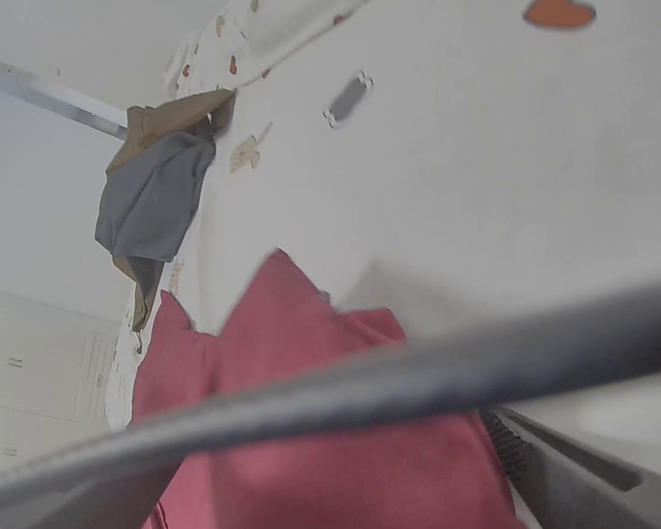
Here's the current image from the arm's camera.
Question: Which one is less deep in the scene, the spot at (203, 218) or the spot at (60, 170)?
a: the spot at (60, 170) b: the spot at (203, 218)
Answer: b

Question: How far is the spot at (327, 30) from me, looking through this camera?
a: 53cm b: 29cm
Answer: b

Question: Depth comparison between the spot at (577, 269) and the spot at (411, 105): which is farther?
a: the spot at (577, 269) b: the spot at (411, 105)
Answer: b

